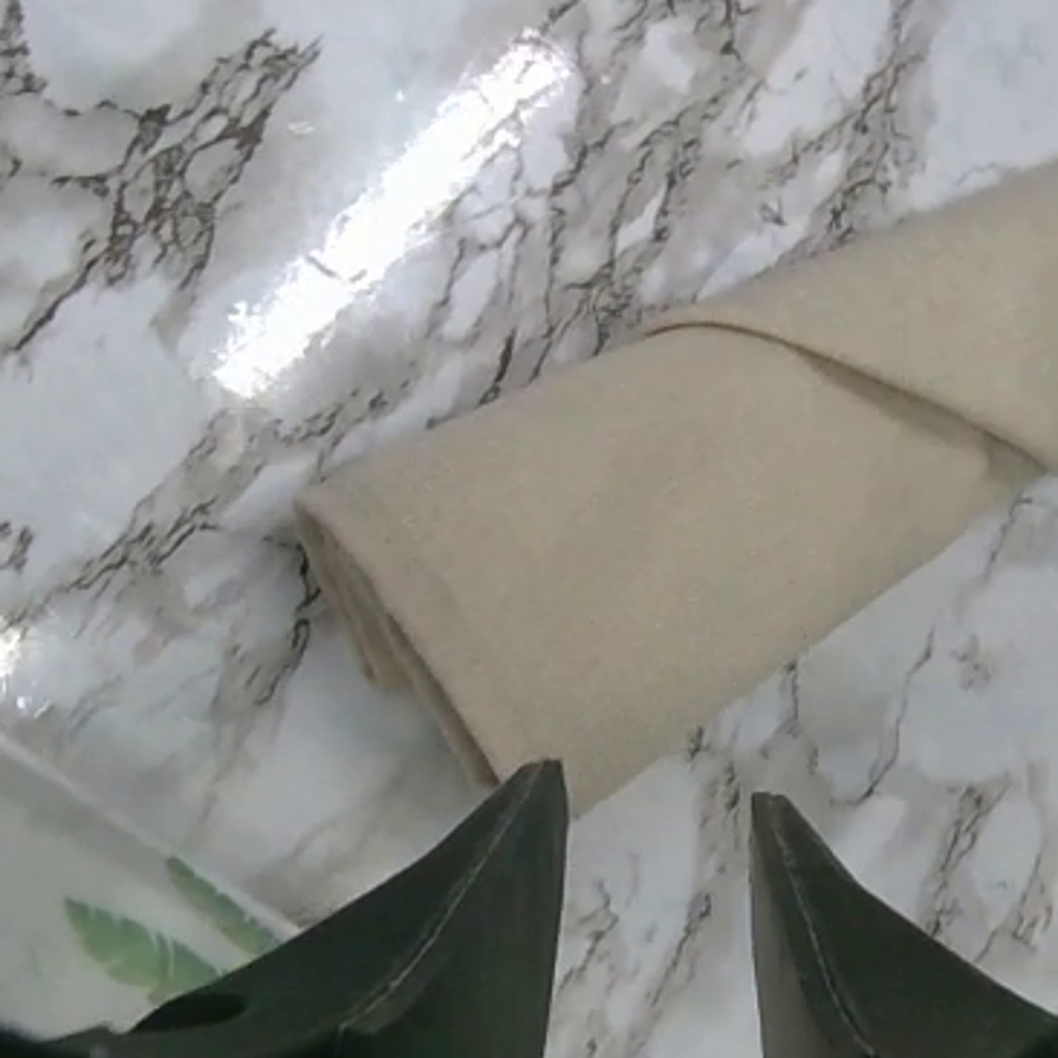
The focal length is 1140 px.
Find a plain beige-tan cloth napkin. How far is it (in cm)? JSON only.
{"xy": [591, 559], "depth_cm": 25.0}
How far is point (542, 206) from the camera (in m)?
0.273
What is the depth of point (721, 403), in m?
0.266
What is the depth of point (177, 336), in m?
0.239
